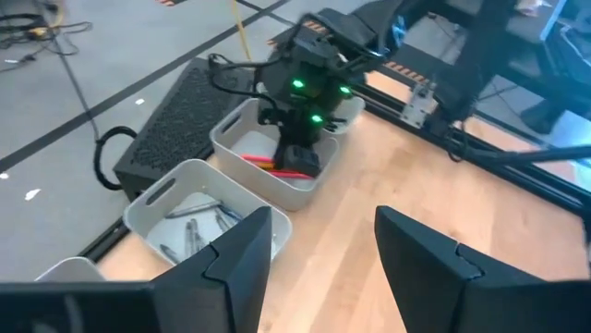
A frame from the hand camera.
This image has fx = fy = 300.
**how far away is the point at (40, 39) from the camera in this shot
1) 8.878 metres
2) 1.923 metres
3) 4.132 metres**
2) 1.923 metres

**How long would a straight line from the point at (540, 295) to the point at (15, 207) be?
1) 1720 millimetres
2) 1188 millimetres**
1) 1720 millimetres

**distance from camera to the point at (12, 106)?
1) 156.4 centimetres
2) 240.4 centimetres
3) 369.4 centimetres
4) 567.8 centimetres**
1) 156.4 centimetres

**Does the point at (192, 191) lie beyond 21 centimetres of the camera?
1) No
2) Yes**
2) Yes

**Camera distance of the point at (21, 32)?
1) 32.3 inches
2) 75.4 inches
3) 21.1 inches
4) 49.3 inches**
2) 75.4 inches

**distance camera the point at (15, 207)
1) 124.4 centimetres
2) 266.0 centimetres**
1) 124.4 centimetres

